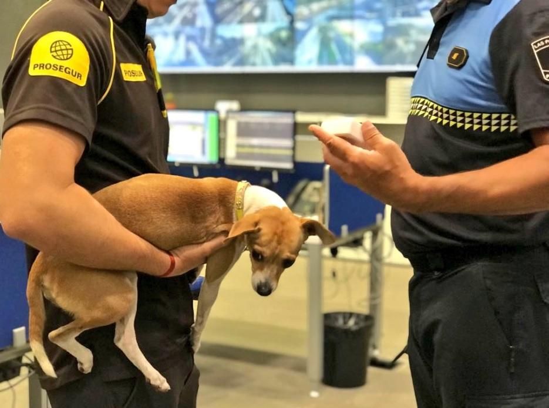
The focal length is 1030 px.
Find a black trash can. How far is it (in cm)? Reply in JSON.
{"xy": [346, 349], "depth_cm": 453.9}
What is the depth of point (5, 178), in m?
1.978
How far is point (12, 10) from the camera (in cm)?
387.4
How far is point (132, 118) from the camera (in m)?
2.175
